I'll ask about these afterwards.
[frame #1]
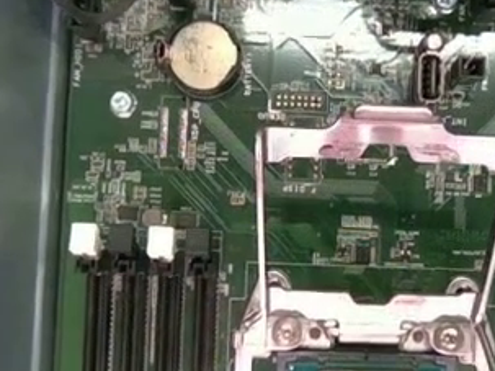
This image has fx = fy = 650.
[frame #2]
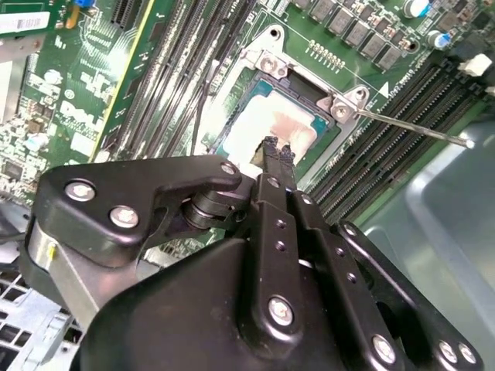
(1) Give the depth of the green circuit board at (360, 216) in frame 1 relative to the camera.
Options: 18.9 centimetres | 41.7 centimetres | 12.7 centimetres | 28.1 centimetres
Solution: 18.9 centimetres
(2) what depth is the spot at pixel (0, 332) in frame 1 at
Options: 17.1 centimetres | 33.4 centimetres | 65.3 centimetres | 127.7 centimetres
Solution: 17.1 centimetres
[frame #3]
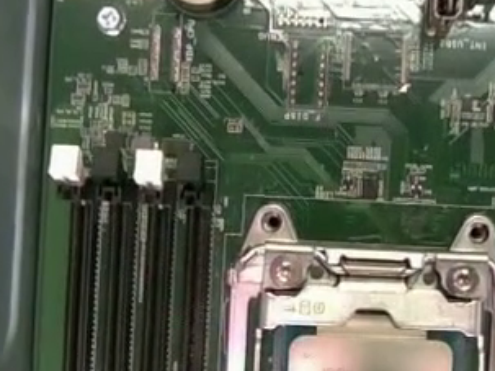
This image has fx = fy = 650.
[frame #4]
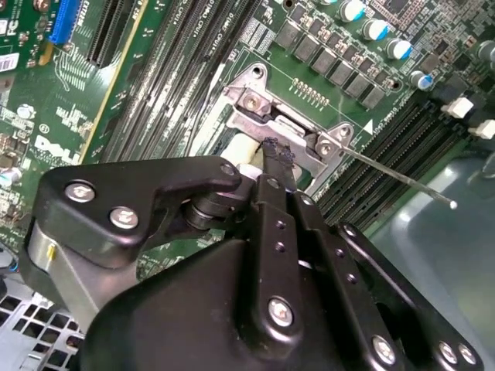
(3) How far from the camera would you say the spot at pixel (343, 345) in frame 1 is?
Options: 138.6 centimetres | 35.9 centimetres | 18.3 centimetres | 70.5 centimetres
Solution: 18.3 centimetres
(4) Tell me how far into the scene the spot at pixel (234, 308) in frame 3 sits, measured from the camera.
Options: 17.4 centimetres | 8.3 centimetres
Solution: 17.4 centimetres
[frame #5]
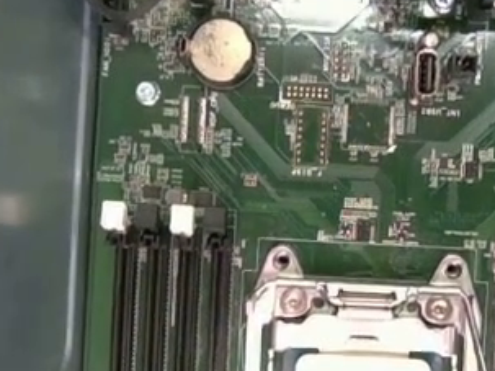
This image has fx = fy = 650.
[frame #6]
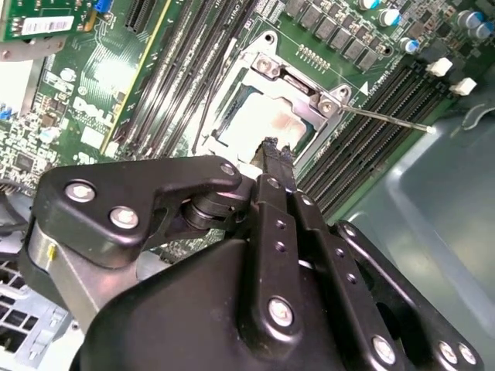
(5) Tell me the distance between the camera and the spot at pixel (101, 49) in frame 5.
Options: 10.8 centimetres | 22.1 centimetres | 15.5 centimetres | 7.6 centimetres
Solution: 22.1 centimetres
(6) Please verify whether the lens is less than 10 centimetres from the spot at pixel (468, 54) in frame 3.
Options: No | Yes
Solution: No
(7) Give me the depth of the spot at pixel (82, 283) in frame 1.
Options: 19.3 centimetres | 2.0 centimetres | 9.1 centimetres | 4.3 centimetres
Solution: 19.3 centimetres
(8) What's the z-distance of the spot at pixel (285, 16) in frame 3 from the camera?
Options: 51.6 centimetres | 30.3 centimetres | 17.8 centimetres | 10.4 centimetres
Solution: 17.8 centimetres
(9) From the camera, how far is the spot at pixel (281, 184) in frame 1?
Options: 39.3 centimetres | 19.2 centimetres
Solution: 19.2 centimetres
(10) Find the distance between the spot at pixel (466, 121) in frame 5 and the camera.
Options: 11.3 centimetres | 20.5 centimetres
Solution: 20.5 centimetres
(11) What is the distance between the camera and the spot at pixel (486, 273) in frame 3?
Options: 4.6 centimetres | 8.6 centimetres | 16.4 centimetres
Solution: 16.4 centimetres
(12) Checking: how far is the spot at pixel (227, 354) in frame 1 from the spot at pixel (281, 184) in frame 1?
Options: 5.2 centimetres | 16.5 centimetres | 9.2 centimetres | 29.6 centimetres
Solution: 5.2 centimetres
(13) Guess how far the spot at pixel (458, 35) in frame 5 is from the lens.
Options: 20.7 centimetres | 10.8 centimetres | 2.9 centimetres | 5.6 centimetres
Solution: 20.7 centimetres
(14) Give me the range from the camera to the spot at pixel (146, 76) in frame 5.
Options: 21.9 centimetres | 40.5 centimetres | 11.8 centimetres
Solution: 21.9 centimetres
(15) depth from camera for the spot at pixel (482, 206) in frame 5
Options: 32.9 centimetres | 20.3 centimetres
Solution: 20.3 centimetres
